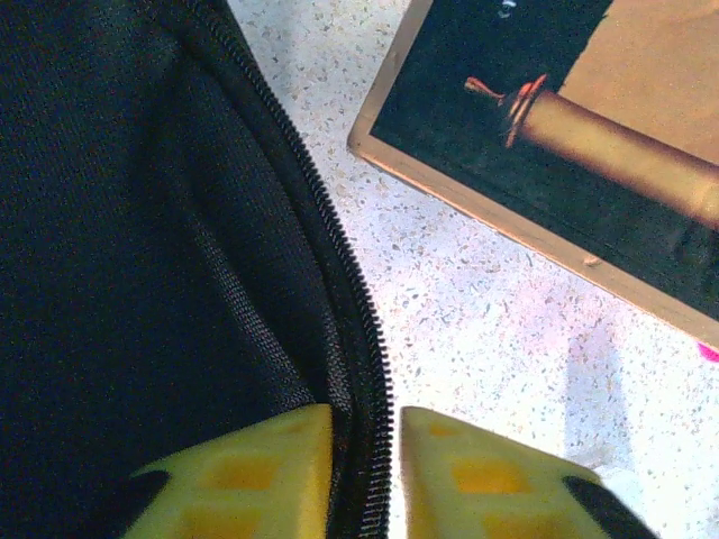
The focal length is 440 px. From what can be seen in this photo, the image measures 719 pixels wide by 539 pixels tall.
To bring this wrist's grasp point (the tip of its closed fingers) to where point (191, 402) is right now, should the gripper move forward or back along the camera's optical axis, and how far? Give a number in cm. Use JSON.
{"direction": "forward", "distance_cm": 3.5}

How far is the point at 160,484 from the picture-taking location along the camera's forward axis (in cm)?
6.1

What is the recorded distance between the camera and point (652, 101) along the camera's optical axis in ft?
0.30

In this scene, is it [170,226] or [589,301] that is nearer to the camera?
[170,226]

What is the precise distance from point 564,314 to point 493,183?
0.577 ft

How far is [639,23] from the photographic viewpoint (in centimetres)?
9.2

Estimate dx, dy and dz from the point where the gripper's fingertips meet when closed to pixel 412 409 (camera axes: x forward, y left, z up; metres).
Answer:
(-0.007, -0.009, 0.006)

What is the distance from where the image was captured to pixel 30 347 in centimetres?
12.6

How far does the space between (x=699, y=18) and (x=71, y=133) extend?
0.17m

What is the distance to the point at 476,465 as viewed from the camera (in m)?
0.07

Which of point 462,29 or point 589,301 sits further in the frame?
point 589,301

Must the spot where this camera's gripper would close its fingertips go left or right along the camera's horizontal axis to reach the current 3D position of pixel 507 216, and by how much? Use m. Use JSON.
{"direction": "right", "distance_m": 0.033}

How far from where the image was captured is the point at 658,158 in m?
0.09

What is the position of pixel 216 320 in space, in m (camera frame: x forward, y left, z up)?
(0.129, 0.042, -0.015)

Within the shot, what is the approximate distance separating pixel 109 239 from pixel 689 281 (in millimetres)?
153

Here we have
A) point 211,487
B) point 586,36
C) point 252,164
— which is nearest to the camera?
point 211,487

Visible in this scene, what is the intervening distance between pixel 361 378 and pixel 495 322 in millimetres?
144

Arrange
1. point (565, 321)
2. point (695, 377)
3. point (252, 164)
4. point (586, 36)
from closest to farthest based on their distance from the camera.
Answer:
point (586, 36), point (252, 164), point (565, 321), point (695, 377)

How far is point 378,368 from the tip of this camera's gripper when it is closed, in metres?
0.01

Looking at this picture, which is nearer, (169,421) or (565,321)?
(169,421)

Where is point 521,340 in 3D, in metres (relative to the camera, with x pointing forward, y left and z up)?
(0.231, -0.086, -0.038)

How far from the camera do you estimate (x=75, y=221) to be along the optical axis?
0.13 meters

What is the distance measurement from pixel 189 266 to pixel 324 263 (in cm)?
5.3

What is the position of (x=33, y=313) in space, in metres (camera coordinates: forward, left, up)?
(0.127, 0.096, -0.013)

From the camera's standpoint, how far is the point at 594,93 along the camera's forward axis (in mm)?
95

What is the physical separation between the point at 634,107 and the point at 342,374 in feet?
0.28

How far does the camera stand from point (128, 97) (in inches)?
5.41
